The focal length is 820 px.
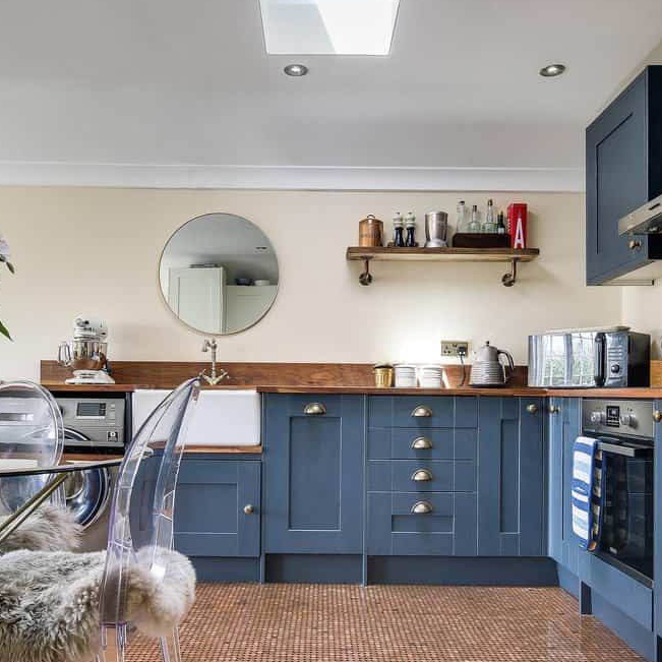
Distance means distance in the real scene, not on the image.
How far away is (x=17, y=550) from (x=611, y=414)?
2.08 metres

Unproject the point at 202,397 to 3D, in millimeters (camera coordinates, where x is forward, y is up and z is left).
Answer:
(3835, -304, 594)

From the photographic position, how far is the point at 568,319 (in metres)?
4.61

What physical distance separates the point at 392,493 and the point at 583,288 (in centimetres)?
168

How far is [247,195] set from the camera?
4636 millimetres

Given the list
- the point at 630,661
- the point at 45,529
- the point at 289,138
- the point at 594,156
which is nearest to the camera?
the point at 45,529

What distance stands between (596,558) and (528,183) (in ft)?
7.37

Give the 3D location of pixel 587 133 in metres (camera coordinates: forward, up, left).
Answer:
(3.62, 0.88, -1.14)

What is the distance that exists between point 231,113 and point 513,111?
54.4 inches

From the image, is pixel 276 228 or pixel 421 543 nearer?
pixel 421 543

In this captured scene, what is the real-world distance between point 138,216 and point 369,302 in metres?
1.39

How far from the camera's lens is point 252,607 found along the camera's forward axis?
3.46 meters

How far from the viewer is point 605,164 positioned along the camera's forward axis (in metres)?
3.37

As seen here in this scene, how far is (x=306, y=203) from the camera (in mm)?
4628

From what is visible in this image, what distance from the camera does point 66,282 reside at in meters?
4.60

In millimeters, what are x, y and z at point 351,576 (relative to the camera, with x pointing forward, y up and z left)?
(3900, -1136, -94)

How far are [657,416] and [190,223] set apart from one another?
2.85 metres

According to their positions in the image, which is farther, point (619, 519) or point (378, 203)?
point (378, 203)

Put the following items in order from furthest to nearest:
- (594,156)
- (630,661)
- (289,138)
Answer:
(289,138) → (594,156) → (630,661)

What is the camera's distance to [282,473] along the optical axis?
3870 millimetres

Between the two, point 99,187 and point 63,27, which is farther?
point 99,187

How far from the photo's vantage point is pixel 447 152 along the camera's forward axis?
14.4ft

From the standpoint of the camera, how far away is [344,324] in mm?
4604
